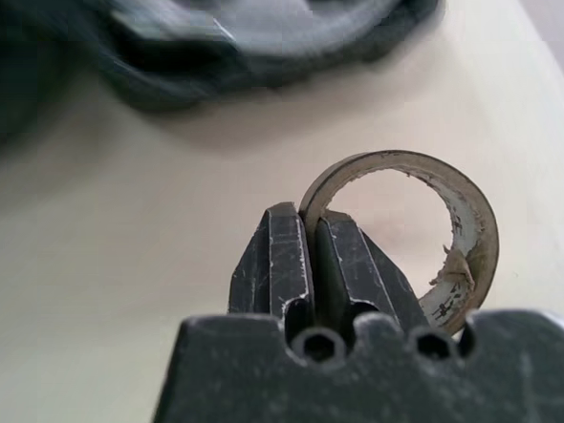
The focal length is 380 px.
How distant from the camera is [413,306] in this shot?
0.207 ft

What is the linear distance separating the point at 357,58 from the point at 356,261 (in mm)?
105

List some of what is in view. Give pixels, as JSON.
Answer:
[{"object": "tape roll", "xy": [425, 230]}]

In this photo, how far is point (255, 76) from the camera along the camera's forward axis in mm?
132

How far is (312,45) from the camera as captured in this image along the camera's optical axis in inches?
5.24

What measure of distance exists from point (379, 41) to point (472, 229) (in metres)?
0.086

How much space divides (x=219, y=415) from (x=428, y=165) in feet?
0.258

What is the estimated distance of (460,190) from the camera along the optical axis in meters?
0.097

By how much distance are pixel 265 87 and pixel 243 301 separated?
0.094 metres

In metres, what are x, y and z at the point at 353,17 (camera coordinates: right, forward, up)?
(0.026, 0.136, 0.070)

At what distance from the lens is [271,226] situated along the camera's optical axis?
0.263 ft

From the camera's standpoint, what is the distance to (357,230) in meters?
0.079

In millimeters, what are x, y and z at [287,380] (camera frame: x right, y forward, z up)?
(1, 45, -20)

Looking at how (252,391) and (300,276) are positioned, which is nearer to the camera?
(252,391)

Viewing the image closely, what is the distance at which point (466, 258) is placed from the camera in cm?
9.8

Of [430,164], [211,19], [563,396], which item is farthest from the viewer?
[211,19]

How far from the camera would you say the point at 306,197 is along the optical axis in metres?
0.111

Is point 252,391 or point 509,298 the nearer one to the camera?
point 252,391
